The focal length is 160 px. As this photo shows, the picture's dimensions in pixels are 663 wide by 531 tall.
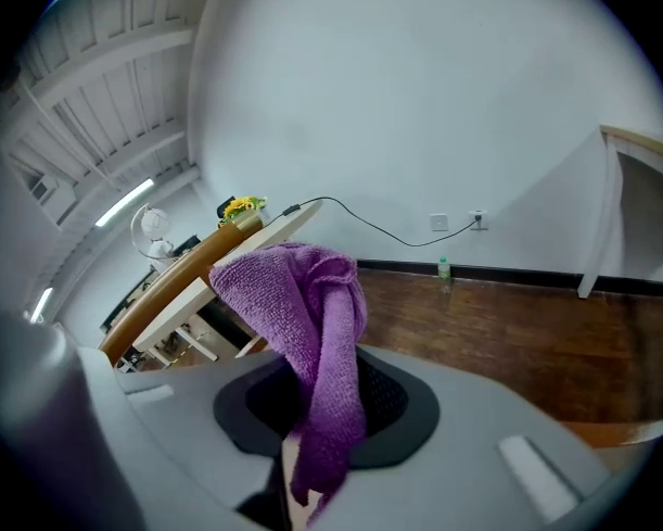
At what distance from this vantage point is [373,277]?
1.154m

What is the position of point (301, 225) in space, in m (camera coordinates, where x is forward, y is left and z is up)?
(0.380, 0.073, 0.096)

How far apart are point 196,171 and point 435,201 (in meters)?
4.172

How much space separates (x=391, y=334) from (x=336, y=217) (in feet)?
2.783

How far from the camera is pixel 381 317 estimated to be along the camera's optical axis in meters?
0.869

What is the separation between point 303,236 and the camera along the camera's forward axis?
1.635 metres

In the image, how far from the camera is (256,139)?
3.684ft

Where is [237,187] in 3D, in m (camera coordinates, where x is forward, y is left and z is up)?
(2.038, 1.360, 1.120)

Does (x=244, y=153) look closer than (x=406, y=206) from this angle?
No

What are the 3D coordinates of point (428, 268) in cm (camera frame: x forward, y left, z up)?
(89.3, -57.9, -2.0)

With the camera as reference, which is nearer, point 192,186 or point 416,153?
point 416,153

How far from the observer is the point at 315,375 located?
2.96 inches

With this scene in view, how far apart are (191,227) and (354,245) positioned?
3.897 metres

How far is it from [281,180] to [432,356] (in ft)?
5.194

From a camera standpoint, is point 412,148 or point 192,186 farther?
point 192,186

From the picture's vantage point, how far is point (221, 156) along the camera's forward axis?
5.685 ft

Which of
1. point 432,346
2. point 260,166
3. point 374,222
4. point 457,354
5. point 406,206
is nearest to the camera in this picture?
point 457,354

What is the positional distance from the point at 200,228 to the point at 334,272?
14.490 feet

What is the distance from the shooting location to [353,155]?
0.778 m

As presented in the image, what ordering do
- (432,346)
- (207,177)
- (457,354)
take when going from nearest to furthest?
(457,354) < (432,346) < (207,177)

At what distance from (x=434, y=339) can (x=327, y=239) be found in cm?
108.4

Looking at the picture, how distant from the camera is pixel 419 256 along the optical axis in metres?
0.907

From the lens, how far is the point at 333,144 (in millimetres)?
801
